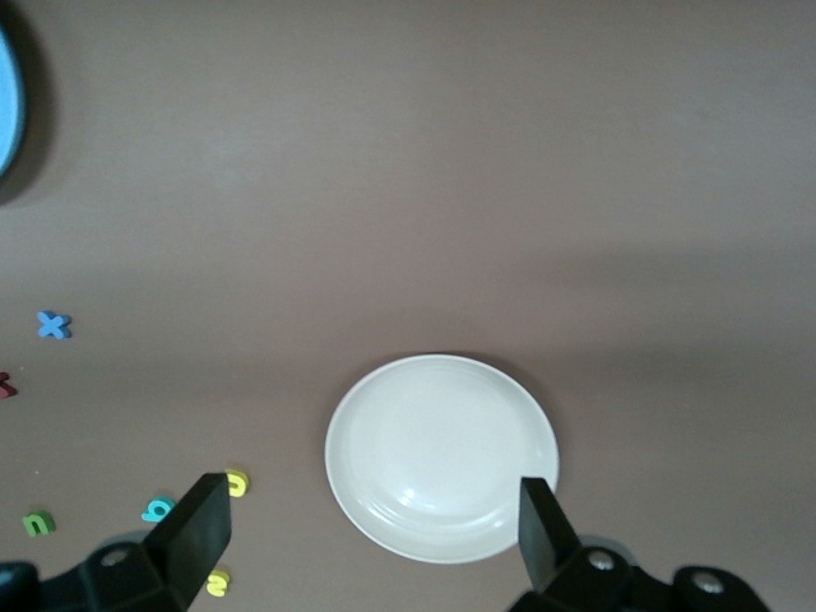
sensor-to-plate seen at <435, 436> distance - 43.8 cm
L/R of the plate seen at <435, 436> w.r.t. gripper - right
